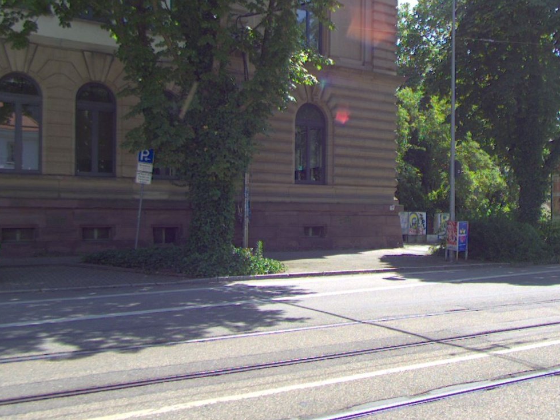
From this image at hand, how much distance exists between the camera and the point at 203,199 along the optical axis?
1398 cm

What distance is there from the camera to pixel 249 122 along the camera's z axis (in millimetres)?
14481

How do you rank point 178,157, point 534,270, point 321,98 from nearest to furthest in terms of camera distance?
point 178,157 < point 534,270 < point 321,98

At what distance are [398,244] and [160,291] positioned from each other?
1408cm

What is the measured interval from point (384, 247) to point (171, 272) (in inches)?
440

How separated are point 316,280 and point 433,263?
514 centimetres

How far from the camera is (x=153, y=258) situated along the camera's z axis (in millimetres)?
14178

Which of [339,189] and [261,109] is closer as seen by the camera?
[261,109]

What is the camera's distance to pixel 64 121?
59.0ft

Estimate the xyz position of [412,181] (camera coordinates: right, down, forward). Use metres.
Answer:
(6.67, -1.38, 27.96)

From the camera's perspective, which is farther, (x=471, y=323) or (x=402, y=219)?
(x=402, y=219)

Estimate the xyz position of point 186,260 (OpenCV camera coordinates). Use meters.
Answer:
(-2.22, 1.16, 13.56)

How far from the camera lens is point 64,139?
18040 mm

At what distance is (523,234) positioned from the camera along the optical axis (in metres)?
18.5

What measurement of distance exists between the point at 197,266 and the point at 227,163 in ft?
8.40

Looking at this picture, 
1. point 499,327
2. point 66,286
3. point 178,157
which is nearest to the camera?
point 499,327

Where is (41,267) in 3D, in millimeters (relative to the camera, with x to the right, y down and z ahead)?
(-6390, 1481, 15560)

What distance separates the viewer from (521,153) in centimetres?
1957

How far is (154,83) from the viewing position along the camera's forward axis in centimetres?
1386

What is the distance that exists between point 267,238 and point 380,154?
6264 mm

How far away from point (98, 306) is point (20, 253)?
8.80 metres

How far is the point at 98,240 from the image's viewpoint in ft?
61.0

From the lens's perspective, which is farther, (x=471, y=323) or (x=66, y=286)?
(x=66, y=286)
